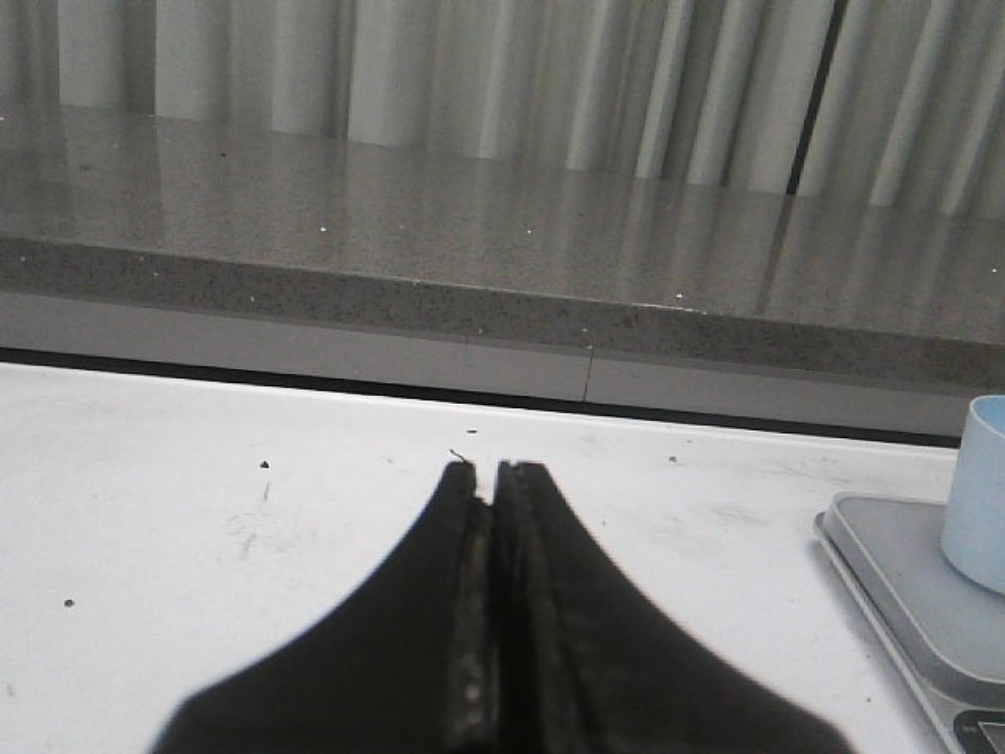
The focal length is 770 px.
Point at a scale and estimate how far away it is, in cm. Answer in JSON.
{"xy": [936, 621], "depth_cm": 36.5}
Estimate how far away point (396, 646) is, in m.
0.069
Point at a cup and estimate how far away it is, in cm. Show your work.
Pixel: (975, 511)
Edge pixels: (972, 401), (972, 580)
Span in the image = 580 - 401 = 179 px
True span ~ 9.0 cm
Distance = focal length * true span / span in the image = 770 * 9.0 / 179 = 38.7 cm
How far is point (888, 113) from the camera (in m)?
1.170
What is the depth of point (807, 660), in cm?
38.0
